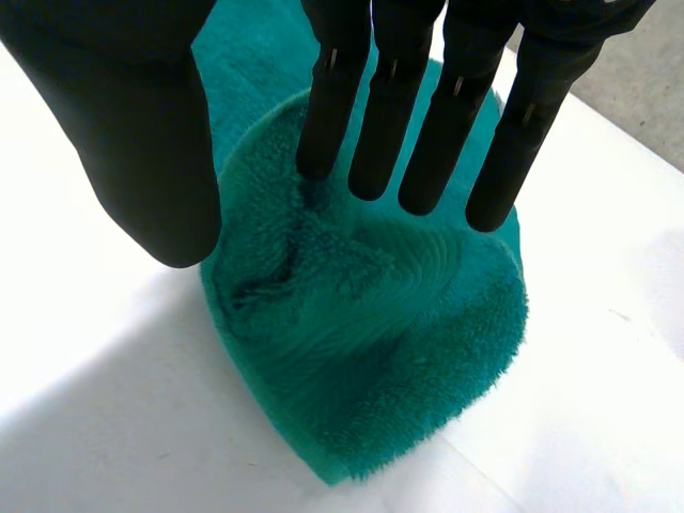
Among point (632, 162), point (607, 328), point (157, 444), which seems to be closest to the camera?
point (157, 444)

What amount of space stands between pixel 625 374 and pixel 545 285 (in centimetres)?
6.5

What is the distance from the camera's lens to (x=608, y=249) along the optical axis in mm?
312

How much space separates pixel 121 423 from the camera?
14.6cm

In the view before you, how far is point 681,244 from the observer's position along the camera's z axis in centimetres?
36.0

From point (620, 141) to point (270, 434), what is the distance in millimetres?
515

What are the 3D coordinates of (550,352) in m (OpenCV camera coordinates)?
(0.116, 0.054, 0.229)

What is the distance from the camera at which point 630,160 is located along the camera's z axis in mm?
451

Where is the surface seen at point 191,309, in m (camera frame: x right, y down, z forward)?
(-0.060, 0.023, 0.172)

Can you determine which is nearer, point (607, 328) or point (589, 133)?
point (607, 328)

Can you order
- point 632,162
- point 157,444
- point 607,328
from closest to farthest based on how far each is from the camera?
1. point 157,444
2. point 607,328
3. point 632,162

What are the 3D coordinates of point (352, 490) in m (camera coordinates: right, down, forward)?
(0.005, 0.089, 0.158)

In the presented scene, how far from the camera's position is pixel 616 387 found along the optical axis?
23.2 centimetres

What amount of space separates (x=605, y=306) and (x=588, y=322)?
1.03 inches

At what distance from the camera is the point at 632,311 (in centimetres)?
27.5

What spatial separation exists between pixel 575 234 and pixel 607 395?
5.01 inches

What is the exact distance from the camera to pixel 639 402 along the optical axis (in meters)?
0.232

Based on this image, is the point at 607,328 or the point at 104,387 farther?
the point at 607,328

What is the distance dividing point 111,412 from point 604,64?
0.613m

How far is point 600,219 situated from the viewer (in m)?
0.339

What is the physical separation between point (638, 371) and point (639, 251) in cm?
12.4

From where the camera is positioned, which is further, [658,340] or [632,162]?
[632,162]

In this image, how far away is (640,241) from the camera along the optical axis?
33.9 centimetres
